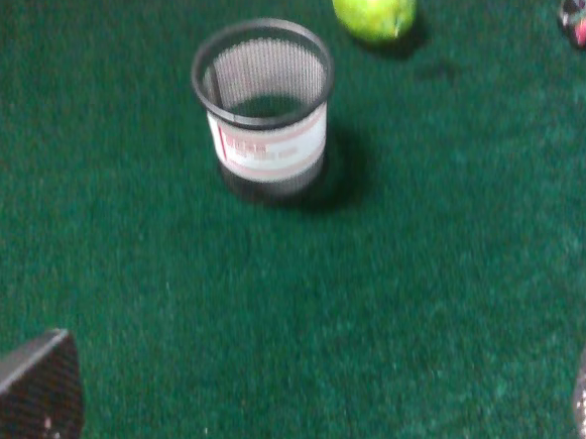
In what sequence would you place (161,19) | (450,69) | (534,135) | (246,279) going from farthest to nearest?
(161,19)
(450,69)
(534,135)
(246,279)

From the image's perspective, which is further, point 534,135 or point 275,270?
point 534,135

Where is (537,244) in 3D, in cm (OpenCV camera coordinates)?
(16.8, 1.7, 42.0)

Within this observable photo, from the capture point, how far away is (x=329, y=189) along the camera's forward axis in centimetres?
44.7

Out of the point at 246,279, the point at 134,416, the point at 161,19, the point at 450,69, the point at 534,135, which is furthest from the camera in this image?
the point at 161,19

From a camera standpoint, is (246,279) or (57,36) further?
(57,36)

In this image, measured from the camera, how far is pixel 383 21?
48.5 centimetres

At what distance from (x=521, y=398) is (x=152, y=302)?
0.24m

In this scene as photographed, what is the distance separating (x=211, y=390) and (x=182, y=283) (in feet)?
0.25

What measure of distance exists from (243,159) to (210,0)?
228mm

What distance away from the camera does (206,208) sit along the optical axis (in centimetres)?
44.1

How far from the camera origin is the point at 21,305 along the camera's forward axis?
406 millimetres

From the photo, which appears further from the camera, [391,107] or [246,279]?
[391,107]

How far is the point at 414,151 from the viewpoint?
1.520ft

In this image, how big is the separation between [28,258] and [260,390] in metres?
0.18

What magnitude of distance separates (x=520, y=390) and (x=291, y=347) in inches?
5.57

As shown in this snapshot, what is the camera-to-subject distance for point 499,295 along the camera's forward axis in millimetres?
402

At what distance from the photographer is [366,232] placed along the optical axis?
0.43 m

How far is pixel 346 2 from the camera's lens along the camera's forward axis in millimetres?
492

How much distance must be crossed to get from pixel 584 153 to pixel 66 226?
0.38 m

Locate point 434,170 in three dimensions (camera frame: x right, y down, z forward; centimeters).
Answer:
(10.5, -3.7, 45.4)

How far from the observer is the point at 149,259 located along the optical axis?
0.42 m

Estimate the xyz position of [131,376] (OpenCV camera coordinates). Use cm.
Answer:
(-9.9, 9.7, 38.1)
